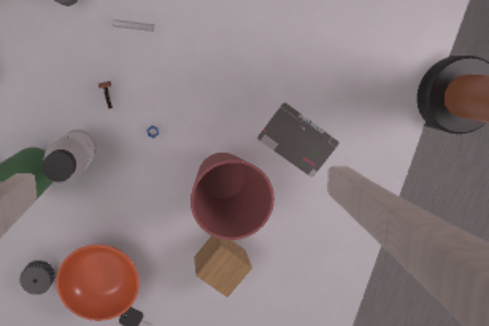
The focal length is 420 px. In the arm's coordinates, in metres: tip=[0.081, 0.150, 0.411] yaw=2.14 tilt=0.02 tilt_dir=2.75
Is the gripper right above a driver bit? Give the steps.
Driver bit: pixel (134, 26)
Going straight down, the gripper lands at: (174, 97)
Offset right in the picture ≈ -0.044 m
Offset up in the picture ≈ 0.080 m
Picture right, in the arm's axes = (cos(yaw), sin(yaw)) = (cos(2.14), sin(2.14)) = (-0.539, 0.842)
Picture up, in the arm's axes = (-sin(yaw), cos(yaw)) = (-0.842, -0.539)
Move = offset right × picture right + offset up × picture up = -0.044 × (-0.539, 0.842) + 0.080 × (-0.842, -0.539) = (-0.044, -0.080) m
New position = tip + move = (0.081, 0.150) + (-0.044, -0.080) = (0.037, 0.070) m
Length of the move = √((-0.044)² + (-0.080)²) = 0.091 m
Lined up (within 0.02 m)? 0.091 ≥ 0.02, so no
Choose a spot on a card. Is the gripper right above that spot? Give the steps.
Card: pixel (297, 140)
Going straight down, the gripper lands at: (174, 97)
Offset right in the picture ≈ 0.145 m
Offset up in the picture ≈ -0.055 m
Picture right, in the arm's axes = (cos(yaw), sin(yaw)) = (cos(2.14), sin(2.14)) = (-0.539, 0.842)
Picture up, in the arm's axes = (-sin(yaw), cos(yaw)) = (-0.842, -0.539)
Move = offset right × picture right + offset up × picture up = 0.145 × (-0.539, 0.842) + (-0.055) × (-0.842, -0.539) = (-0.032, 0.152) m
New position = tip + move = (0.081, 0.150) + (-0.032, 0.152) = (0.049, 0.302) m
Length of the move = √((-0.032)² + 0.152²) = 0.155 m
Lined up (within 0.02 m)? 0.155 ≥ 0.02, so no
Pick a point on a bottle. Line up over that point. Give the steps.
Bottle: pixel (69, 156)
Going straight down, the gripper lands at: (174, 97)
Offset right in the picture ≈ -0.105 m
Offset up in the picture ≈ -0.047 m
Picture right, in the arm's axes = (cos(yaw), sin(yaw)) = (cos(2.14), sin(2.14)) = (-0.539, 0.842)
Picture up, in the arm's axes = (-sin(yaw), cos(yaw)) = (-0.842, -0.539)
Move = offset right × picture right + offset up × picture up = -0.105 × (-0.539, 0.842) + (-0.047) × (-0.842, -0.539) = (0.096, -0.063) m
New position = tip + move = (0.081, 0.150) + (0.096, -0.063) = (0.177, 0.087) m
Length of the move = √(0.096² + (-0.063)²) = 0.115 m
Lined up before moving (within 0.02 m)? 0.115 ≥ 0.02, so no
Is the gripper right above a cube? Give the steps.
Cube: pixel (221, 264)
Going straight down, the gripper lands at: (174, 97)
Offset right in the picture ≈ 0.048 m
Offset up in the picture ≈ -0.188 m
Picture right, in the arm's axes = (cos(yaw), sin(yaw)) = (cos(2.14), sin(2.14)) = (-0.539, 0.842)
Picture up, in the arm's axes = (-sin(yaw), cos(yaw)) = (-0.842, -0.539)
Move = offset right × picture right + offset up × picture up = 0.048 × (-0.539, 0.842) + (-0.188) × (-0.842, -0.539) = (0.132, 0.142) m
New position = tip + move = (0.081, 0.150) + (0.132, 0.142) = (0.213, 0.292) m
Length of the move = √(0.132² + 0.142²) = 0.194 m
Lined up (within 0.02 m)? 0.194 ≥ 0.02, so no
